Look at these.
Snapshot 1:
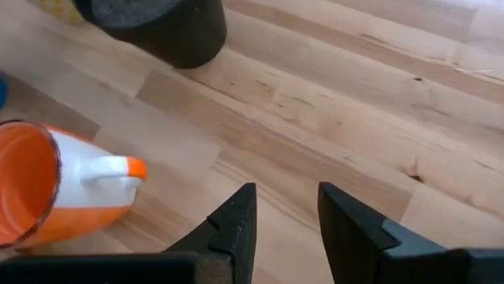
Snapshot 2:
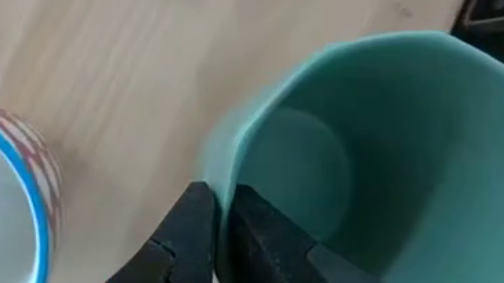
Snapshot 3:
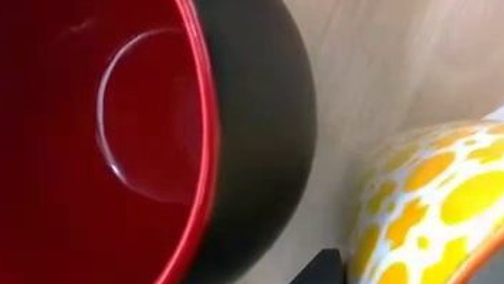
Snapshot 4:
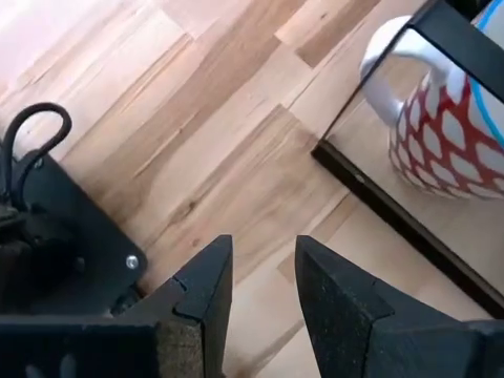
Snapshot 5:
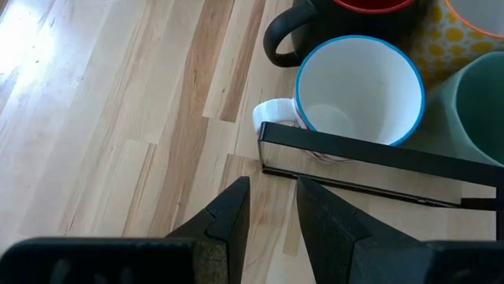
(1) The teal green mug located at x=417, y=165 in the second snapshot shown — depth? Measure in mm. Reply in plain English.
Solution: Relative to the camera, the teal green mug located at x=417, y=165 in the second snapshot shown sits at a depth of 156 mm.
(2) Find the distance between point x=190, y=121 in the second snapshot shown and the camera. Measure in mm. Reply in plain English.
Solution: Seen from the camera, point x=190, y=121 in the second snapshot shown lies at a depth of 265 mm.
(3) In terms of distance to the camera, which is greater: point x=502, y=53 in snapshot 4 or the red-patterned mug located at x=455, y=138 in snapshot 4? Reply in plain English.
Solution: Between the red-patterned mug located at x=455, y=138 in snapshot 4 and point x=502, y=53 in snapshot 4, the one that lies farther from the camera is the red-patterned mug located at x=455, y=138 in snapshot 4.
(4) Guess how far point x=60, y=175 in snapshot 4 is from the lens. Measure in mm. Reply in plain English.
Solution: Measured from the camera, point x=60, y=175 in snapshot 4 is 245 mm away.
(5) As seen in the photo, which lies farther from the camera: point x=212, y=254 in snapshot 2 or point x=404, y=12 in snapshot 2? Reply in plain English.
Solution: Of point x=212, y=254 in snapshot 2 and point x=404, y=12 in snapshot 2, the one with the larger depth is point x=404, y=12 in snapshot 2.
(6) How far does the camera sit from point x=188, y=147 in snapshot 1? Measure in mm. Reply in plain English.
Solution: The range from the camera to point x=188, y=147 in snapshot 1 is 287 mm.
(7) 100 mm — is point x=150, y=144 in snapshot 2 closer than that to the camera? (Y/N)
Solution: N
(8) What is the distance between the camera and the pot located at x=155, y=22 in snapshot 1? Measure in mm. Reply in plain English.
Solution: The distance between the lens and the pot located at x=155, y=22 in snapshot 1 is 212 mm.
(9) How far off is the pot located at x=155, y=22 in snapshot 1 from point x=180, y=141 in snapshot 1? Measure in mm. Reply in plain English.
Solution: The actual distance between point x=180, y=141 in snapshot 1 and the pot located at x=155, y=22 in snapshot 1 is close to 117 mm.
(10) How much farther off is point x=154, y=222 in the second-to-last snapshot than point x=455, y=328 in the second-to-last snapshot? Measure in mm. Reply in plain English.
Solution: The depth of point x=154, y=222 in the second-to-last snapshot minus the depth of point x=455, y=328 in the second-to-last snapshot comes out to 222 mm.
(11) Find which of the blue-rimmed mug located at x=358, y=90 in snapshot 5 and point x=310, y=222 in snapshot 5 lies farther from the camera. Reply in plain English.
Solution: Of the blue-rimmed mug located at x=358, y=90 in snapshot 5 and point x=310, y=222 in snapshot 5, the more distant from the viewpoint is the blue-rimmed mug located at x=358, y=90 in snapshot 5.
